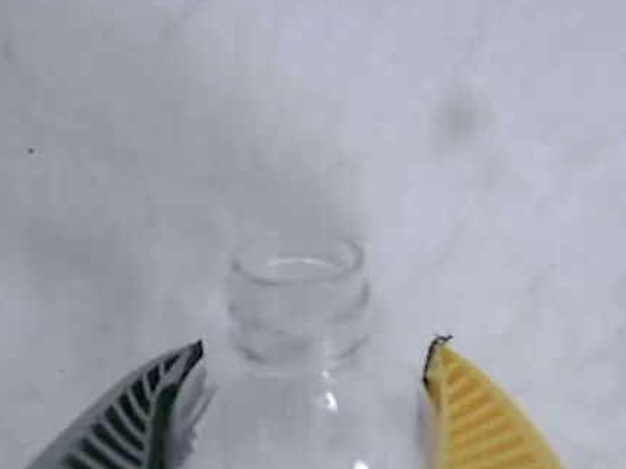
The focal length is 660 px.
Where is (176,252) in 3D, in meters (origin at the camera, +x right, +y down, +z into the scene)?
(-0.030, 0.004, 0.143)

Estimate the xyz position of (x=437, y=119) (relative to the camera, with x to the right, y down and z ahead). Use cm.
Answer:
(2.7, -2.5, 14.7)

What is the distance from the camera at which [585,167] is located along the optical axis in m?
0.151

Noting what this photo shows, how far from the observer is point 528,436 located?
0.126 metres

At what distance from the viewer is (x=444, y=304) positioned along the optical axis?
15.0 cm

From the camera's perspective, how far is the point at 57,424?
143mm

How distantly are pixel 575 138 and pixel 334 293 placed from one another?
0.208 feet

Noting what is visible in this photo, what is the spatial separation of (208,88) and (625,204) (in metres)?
0.095

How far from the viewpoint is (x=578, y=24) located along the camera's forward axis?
0.486ft

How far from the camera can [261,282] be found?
0.515 ft

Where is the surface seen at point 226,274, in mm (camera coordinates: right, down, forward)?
(-19, 9, 144)

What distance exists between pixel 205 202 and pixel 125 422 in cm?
4.8

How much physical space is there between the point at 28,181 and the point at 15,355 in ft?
0.125

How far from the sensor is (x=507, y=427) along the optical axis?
0.422 feet

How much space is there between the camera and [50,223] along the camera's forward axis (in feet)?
0.458

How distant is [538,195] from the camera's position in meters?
0.150

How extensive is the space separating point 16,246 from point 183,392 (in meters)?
0.047

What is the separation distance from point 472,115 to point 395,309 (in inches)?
1.80
